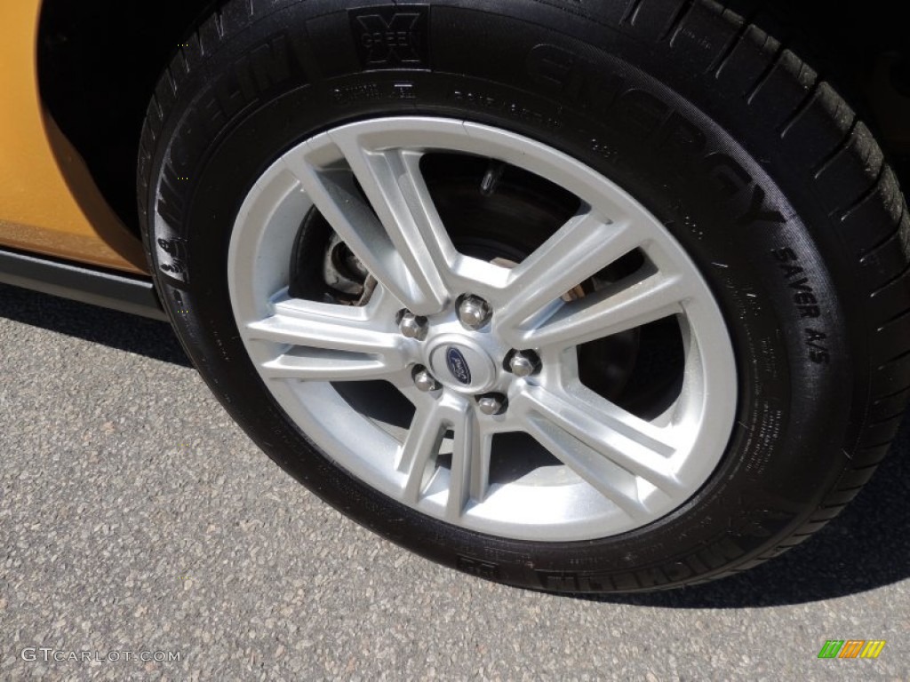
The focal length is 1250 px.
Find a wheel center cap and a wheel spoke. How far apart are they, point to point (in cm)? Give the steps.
Wheel center cap: pixel (461, 364), depth: about 107.7 cm
Wheel spoke: pixel (384, 218), depth: about 100.7 cm
Difference in the image plane: about 13.4 cm
Depth difference = 107.7 - 100.7 = 7.0 cm
Distance = sqrt(difference in the image plane^2 + depth difference^2) = sqrt(13.4^2 + 7.0^2) = 15.1 cm
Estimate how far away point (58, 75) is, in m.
1.071
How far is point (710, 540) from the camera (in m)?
1.065
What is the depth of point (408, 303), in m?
1.055
